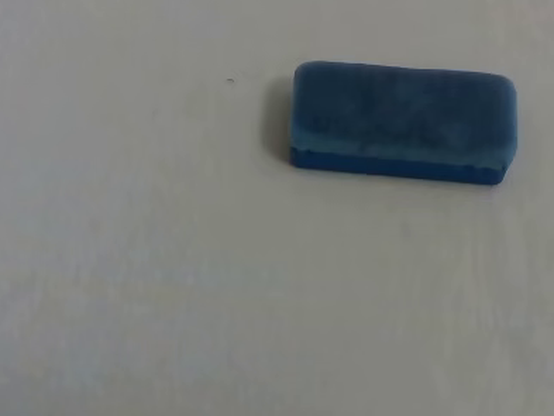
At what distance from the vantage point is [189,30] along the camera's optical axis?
0.497 m

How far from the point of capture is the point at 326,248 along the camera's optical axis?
1.356 feet

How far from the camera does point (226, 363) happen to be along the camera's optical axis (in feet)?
1.249

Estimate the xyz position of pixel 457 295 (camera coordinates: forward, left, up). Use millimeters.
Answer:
(398, -84, -41)

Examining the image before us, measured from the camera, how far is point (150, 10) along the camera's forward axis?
19.94 inches

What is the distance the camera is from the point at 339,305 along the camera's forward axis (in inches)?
15.60

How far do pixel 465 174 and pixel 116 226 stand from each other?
0.174m

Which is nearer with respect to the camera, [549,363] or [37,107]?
[549,363]

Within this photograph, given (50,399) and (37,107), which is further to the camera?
(37,107)

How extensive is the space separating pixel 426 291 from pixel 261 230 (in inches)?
3.33

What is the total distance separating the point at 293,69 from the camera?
1.572 feet

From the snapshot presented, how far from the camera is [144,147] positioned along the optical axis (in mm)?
449

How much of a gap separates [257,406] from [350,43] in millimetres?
222

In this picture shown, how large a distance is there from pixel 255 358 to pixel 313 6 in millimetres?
226

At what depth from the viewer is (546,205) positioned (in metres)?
0.426

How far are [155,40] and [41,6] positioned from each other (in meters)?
0.073

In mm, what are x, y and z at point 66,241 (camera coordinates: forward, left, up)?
(417, 101, -16)

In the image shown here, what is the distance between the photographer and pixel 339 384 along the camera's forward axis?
0.374m

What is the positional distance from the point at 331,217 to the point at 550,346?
0.118 metres

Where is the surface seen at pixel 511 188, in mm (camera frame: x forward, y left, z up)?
(432, -118, 10)
